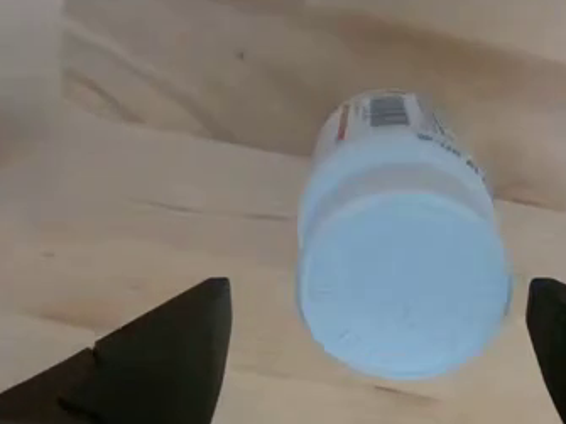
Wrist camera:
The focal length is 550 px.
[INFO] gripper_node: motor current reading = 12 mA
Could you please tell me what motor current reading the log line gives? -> 12 mA
Which has the larger depth value, the surface at (441, 303) or the surface at (477, 68)? -> the surface at (477, 68)
What is the depth value of the point seen at (402, 250)? In cm, please. -> 11 centimeters
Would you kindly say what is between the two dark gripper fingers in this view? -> The bottle with the pale lid.
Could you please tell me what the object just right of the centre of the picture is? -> It is a white bottle with a round, pale lid.
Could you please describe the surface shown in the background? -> It is a light-coloured wooden surface with visible grain.
